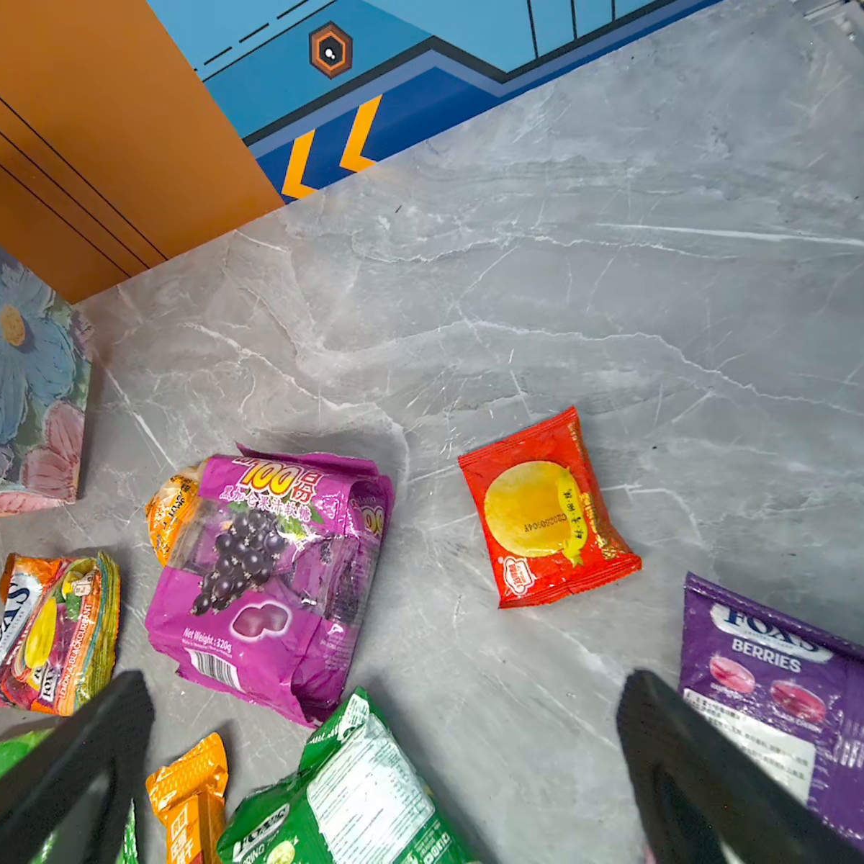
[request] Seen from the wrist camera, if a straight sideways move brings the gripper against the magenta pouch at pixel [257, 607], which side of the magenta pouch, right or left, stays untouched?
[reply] Left.
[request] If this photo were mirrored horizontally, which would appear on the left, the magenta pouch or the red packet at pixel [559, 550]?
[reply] The red packet.
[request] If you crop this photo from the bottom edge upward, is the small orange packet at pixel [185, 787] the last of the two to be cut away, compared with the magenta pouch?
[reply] No.
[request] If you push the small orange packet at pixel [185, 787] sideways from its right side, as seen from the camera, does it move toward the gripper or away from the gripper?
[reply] Away from the gripper.
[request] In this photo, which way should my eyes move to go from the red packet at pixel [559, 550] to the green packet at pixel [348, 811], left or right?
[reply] Left.
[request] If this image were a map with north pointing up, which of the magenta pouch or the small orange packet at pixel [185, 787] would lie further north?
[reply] The magenta pouch.
